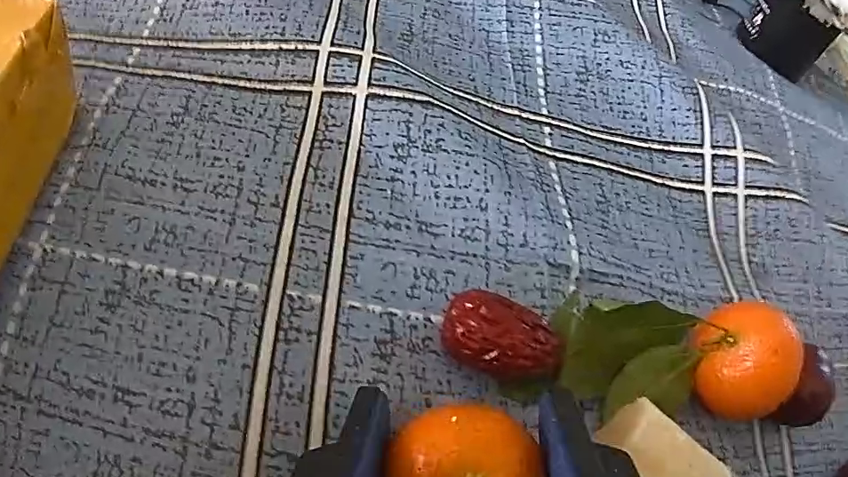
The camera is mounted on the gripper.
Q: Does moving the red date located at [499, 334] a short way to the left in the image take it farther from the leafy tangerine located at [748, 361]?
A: yes
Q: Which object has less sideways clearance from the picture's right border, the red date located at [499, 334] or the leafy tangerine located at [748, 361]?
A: the leafy tangerine
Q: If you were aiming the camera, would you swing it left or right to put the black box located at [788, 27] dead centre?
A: right
